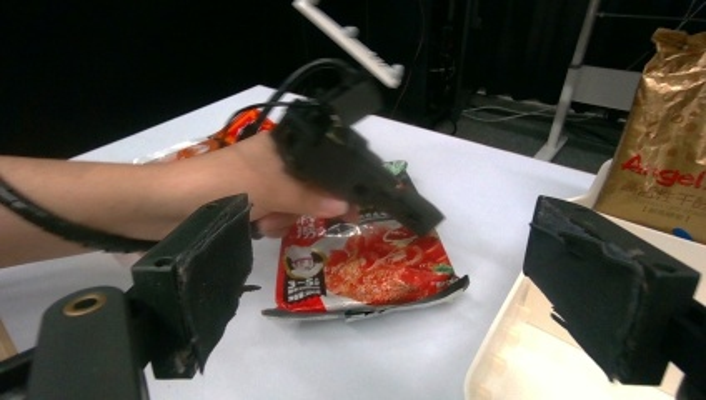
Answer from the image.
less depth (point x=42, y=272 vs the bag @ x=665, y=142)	bag @ x=665, y=142
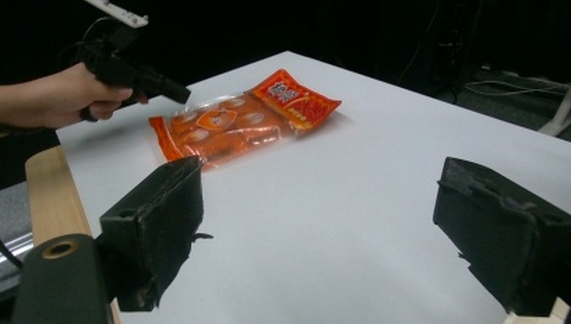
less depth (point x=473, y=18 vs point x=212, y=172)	point x=212, y=172
